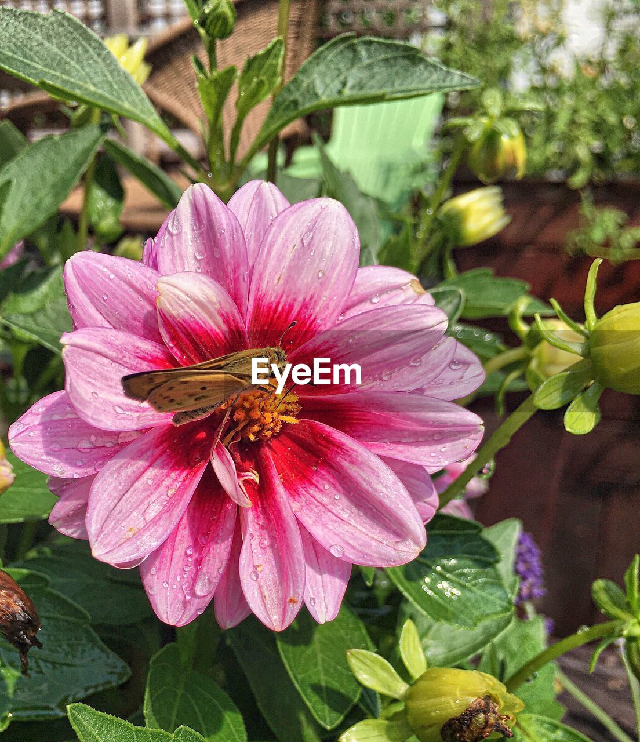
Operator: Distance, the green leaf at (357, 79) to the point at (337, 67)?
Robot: 0.5 cm
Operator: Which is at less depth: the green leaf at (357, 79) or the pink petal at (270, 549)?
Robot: the pink petal
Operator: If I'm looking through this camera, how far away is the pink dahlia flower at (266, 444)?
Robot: 16.8 cm
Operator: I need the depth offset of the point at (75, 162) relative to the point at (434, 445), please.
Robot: 5.6 cm
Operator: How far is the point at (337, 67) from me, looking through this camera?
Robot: 18.8 cm
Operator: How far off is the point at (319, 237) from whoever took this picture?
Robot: 15.8 cm
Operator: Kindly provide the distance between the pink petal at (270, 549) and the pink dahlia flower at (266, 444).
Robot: 2.0 cm
